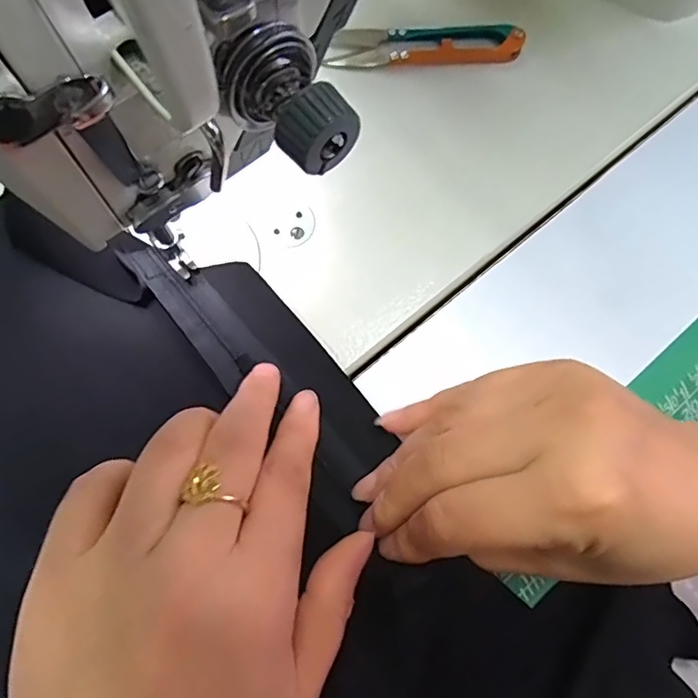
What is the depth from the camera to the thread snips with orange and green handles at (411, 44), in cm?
28.1
